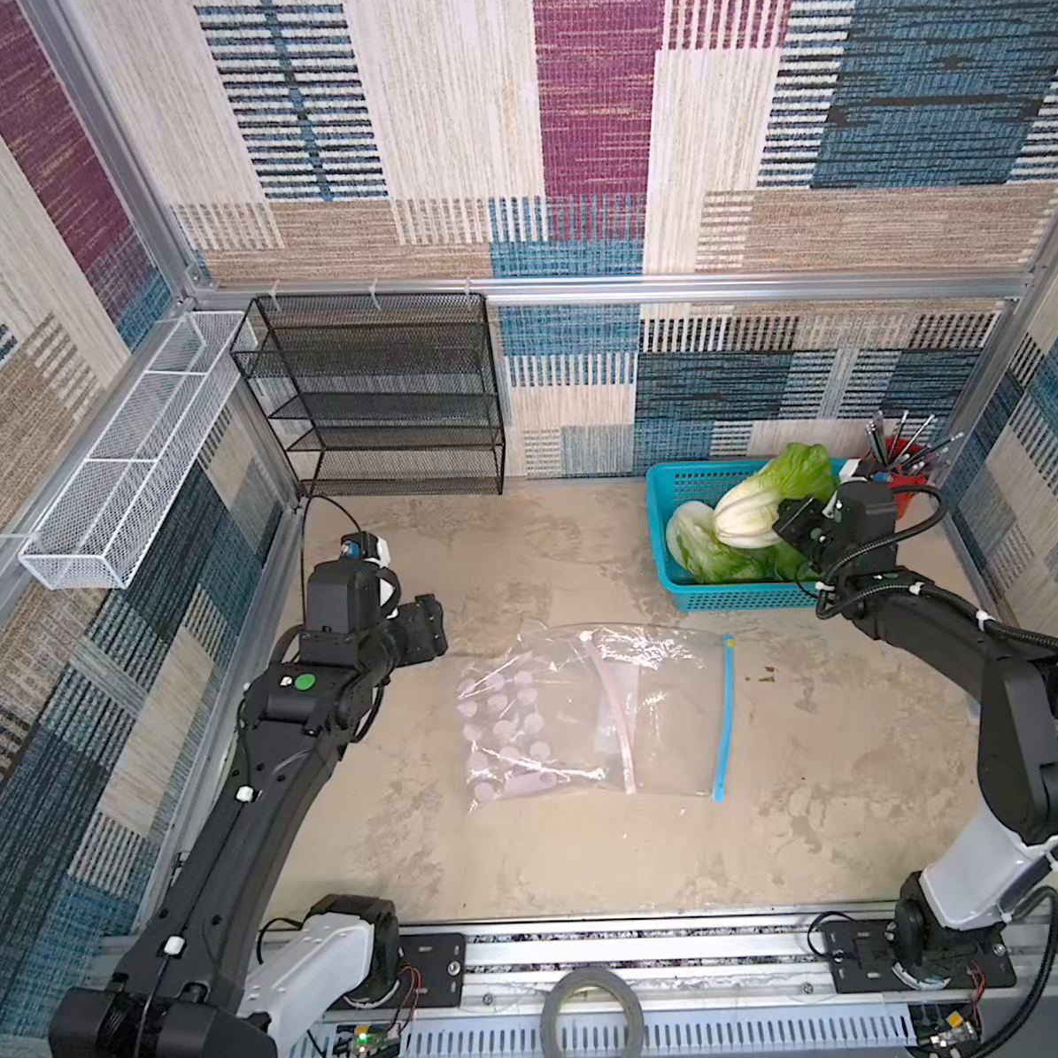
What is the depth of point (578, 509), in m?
1.198
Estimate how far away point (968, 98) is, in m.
0.789
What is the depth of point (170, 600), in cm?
91.1
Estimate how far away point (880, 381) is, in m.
1.124
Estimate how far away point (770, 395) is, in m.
1.143
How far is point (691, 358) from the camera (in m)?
1.077
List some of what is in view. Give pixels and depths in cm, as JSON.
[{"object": "clear blue-zip bag", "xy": [668, 695], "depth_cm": 95.5}, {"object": "black wire shelf rack", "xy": [375, 392], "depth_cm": 111.3}]
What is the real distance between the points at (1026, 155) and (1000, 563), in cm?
58.5
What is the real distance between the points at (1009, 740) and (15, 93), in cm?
108.6
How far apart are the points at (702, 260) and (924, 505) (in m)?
0.603
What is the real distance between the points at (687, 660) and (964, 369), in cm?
66.6
